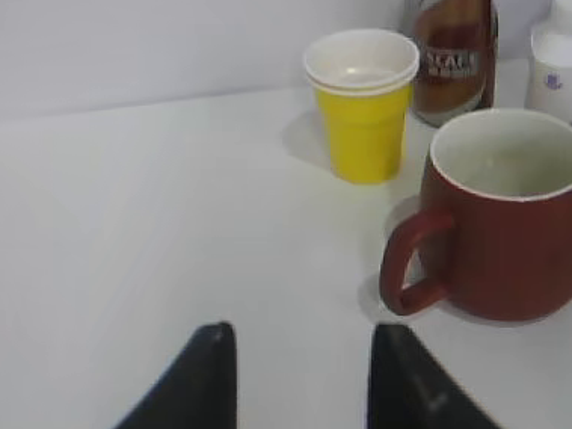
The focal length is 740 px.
### how much do we shift the wrist sideways to center the fingers on the yellow paper cup at [367, 91]
Give it in mm.
46 millimetres to the right

### remaining end effector advance to the mug at [501, 227], in mm?
216 millimetres

### Along the tool's pointing axis, how far past the tip is the yellow paper cup at [367, 91], in mm?
330 millimetres

### In this picture, the mug at [501, 227] is left of the gripper or right?
Right

